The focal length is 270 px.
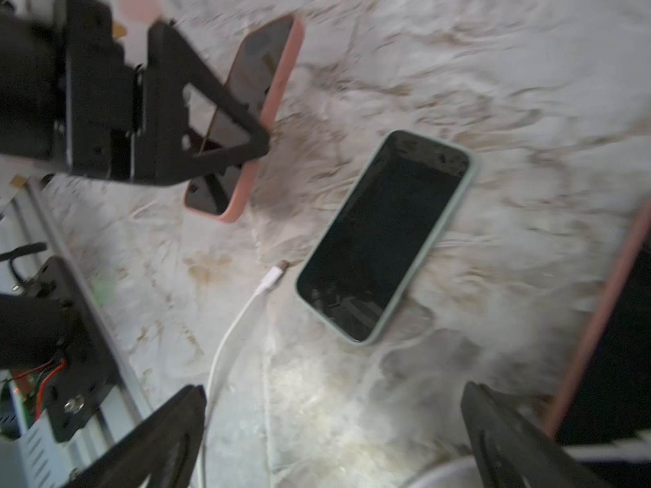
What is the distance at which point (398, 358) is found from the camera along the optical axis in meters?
0.17

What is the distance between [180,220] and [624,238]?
13.88 inches

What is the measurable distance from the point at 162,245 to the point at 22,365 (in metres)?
0.15

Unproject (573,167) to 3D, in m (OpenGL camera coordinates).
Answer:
(0.160, 0.046, -0.169)

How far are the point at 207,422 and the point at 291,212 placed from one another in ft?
0.54

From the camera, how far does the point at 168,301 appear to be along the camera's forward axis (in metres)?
0.26

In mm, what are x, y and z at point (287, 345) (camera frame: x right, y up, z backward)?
(-28, -70, -205)

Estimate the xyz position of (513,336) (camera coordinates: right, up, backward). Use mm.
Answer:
(109, -50, -153)

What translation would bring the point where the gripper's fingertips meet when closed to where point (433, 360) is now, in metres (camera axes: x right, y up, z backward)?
(0.062, -0.017, -0.070)

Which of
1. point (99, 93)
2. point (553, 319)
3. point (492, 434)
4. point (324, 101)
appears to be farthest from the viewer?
point (324, 101)

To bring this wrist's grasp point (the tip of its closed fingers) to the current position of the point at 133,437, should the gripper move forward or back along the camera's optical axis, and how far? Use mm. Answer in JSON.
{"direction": "back", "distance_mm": 23}

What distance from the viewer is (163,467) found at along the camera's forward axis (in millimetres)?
81

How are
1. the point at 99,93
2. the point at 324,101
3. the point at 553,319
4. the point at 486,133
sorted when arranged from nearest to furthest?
the point at 99,93
the point at 553,319
the point at 486,133
the point at 324,101

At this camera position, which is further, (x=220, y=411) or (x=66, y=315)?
(x=66, y=315)

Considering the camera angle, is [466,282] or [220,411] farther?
[220,411]

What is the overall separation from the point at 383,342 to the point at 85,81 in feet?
0.62

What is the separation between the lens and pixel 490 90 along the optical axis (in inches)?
8.12

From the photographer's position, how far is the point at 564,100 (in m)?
0.18

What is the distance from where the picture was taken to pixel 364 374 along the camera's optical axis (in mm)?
178

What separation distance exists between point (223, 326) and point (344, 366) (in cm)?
10.8

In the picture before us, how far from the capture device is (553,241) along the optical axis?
16.0 centimetres

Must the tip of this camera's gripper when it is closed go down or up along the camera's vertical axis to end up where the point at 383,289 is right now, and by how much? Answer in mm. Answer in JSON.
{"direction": "up", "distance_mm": 22}

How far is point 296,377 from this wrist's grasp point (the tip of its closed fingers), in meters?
0.11

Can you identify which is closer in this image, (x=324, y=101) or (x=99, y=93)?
(x=99, y=93)

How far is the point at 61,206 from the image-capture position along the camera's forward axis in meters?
0.40

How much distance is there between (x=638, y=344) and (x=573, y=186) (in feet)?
0.29

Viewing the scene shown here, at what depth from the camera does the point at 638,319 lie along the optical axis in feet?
0.42
